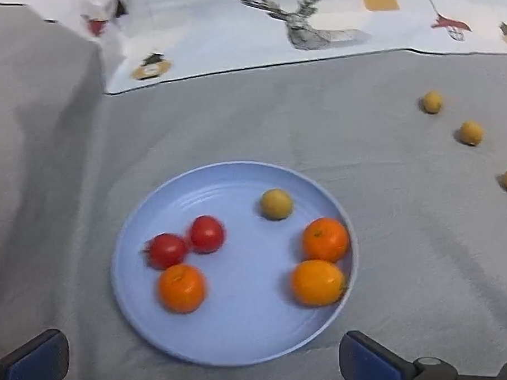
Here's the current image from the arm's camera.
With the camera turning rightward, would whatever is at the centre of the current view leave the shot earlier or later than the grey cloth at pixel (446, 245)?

earlier

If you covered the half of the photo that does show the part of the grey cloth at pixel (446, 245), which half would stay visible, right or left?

left

